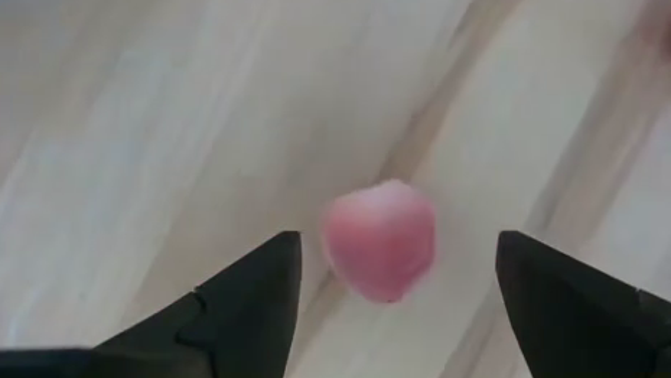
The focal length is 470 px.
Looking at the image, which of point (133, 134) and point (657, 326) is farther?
point (133, 134)

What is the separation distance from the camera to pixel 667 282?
0.473ft

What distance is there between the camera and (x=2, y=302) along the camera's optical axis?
140 millimetres

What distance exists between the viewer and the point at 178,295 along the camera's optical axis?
5.55 inches

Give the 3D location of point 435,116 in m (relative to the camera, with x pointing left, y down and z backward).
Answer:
(-0.030, -0.022, -0.138)

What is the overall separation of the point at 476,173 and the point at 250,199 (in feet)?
0.22

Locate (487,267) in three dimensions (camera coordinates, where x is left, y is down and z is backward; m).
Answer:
(-0.047, 0.024, -0.142)

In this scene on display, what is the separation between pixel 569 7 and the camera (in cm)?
13.6

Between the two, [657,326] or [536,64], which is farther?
[536,64]

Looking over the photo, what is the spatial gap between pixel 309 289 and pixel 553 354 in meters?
0.08

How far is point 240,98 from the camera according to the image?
13.6 cm

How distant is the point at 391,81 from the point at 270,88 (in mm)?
36

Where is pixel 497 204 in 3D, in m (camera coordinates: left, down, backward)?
(-0.050, 0.005, -0.141)

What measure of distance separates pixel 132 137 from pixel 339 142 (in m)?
0.06

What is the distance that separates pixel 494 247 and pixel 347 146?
0.06 m

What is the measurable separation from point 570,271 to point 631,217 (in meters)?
0.08

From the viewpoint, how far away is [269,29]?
0.13 m

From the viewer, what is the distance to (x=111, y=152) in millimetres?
137

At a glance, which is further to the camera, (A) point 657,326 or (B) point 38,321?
(B) point 38,321

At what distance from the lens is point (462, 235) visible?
0.14 meters

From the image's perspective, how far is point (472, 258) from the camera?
14.2 cm
